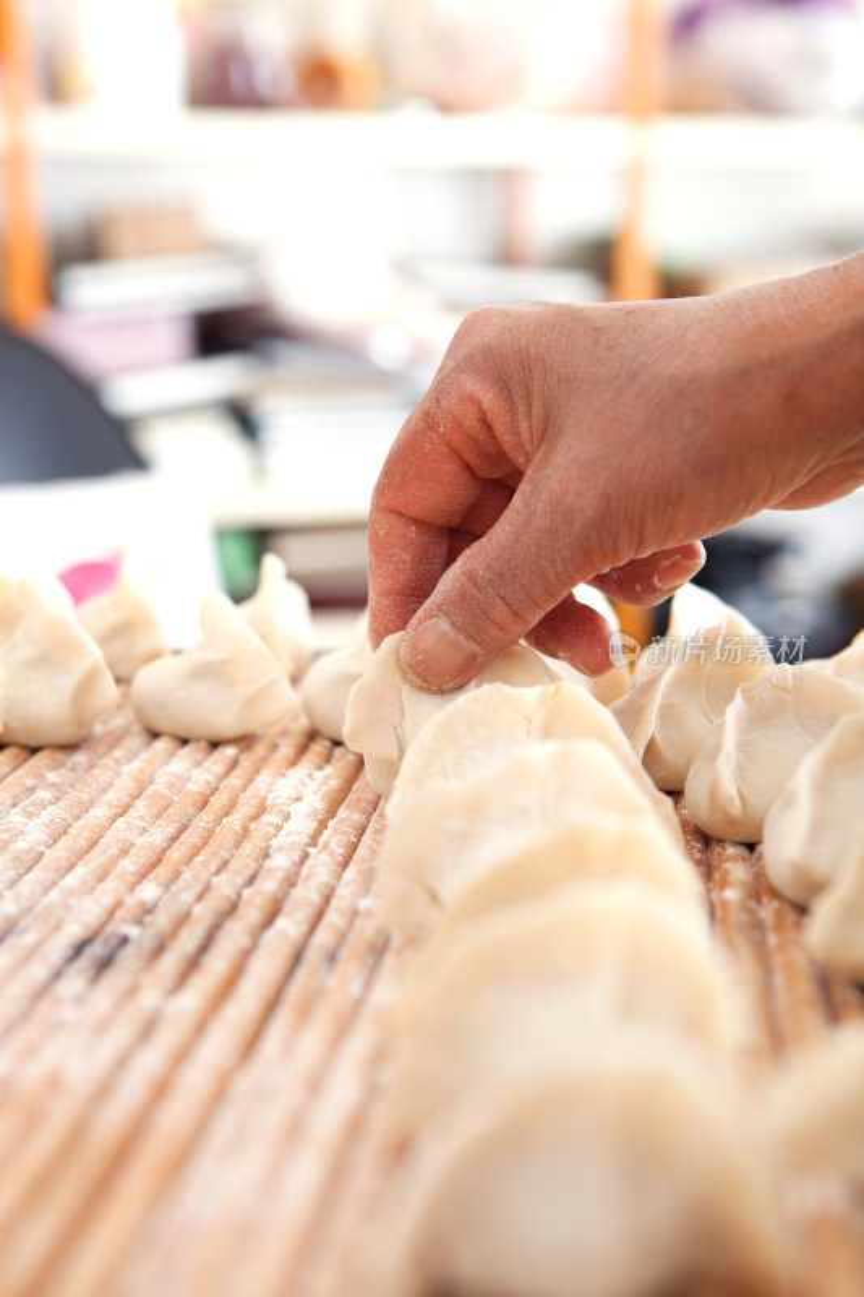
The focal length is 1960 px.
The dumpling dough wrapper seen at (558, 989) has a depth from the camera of 41.3 centimetres.
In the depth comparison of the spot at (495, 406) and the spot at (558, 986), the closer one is the spot at (558, 986).
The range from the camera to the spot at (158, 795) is 58.8 centimetres.
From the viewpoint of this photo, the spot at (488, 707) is 52.3 centimetres away.
